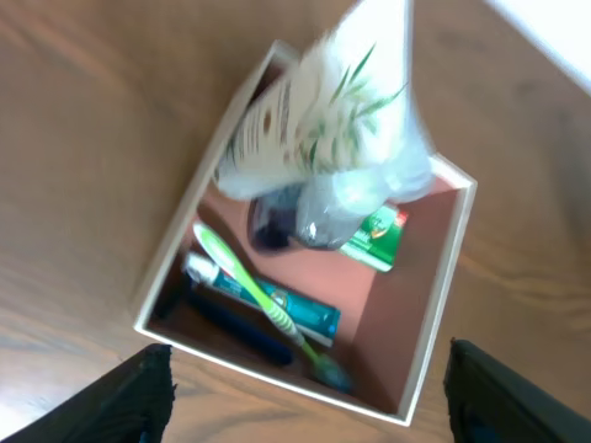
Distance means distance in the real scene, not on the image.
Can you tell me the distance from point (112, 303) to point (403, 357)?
213 millimetres

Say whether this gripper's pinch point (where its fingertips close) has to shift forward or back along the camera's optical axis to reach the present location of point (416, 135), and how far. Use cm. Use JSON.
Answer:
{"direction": "forward", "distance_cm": 9.9}

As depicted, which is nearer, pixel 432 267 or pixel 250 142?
pixel 250 142

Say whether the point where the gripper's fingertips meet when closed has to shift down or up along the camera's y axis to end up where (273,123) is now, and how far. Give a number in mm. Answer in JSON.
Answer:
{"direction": "up", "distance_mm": 82}

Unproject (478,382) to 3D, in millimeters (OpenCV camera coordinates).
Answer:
(34, 30, 74)

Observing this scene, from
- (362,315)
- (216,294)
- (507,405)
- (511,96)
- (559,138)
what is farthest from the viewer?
(559,138)

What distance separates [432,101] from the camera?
43.5cm

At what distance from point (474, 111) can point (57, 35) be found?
1.375 feet

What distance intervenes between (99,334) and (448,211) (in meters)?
0.278

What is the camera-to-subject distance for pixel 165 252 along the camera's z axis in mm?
235

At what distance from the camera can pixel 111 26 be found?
299mm

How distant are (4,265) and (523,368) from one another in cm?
51.0

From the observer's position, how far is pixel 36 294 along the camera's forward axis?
0.857 feet

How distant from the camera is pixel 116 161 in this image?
0.953 ft

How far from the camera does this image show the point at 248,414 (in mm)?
311

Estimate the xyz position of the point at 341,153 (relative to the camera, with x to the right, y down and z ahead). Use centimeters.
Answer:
(1.8, -2.6, 15.5)

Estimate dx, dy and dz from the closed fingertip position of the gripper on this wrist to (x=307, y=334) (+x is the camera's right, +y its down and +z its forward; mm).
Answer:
(9, 61, 241)

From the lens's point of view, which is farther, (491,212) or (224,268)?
(491,212)

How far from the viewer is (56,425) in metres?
0.060

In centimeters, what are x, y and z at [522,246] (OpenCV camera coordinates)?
(27.3, 3.0, 47.5)

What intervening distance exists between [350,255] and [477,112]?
0.256m

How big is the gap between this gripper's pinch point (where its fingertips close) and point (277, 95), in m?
0.143

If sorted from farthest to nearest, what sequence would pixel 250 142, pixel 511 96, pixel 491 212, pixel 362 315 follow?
pixel 511 96 > pixel 491 212 > pixel 362 315 > pixel 250 142

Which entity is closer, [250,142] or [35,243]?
[250,142]

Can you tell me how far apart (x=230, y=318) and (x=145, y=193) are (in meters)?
0.113

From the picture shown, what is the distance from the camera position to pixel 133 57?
30.3 cm

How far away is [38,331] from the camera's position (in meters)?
0.260
